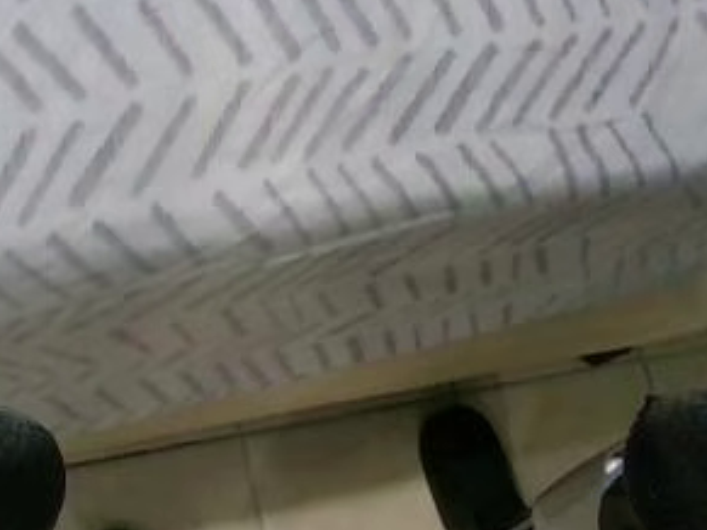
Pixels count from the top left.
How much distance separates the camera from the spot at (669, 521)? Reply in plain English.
Roughly 9.6 centimeters from the viewpoint.
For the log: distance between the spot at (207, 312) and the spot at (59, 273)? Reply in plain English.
About 7.1 centimeters, straight-line.
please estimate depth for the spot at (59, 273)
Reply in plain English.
Maybe 31.7 centimeters.
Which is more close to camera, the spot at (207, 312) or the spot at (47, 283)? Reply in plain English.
The spot at (47, 283) is in front.
